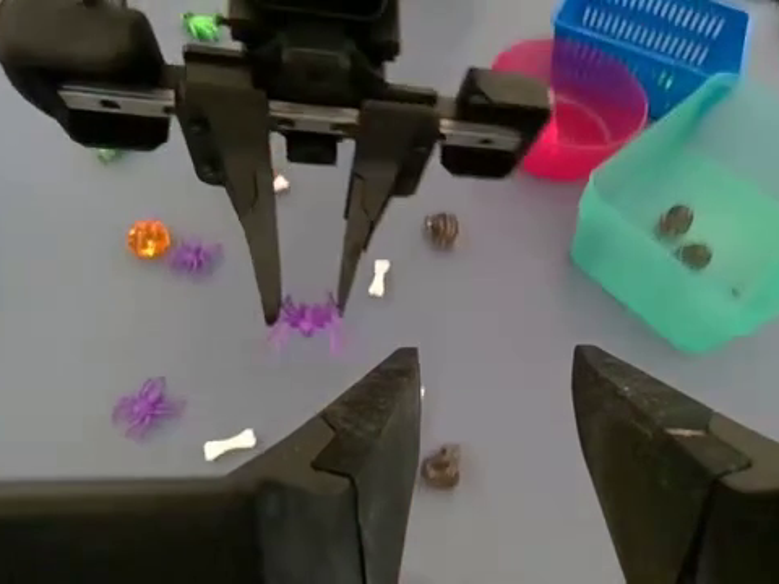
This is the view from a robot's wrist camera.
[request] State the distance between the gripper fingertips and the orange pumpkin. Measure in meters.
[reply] 0.290
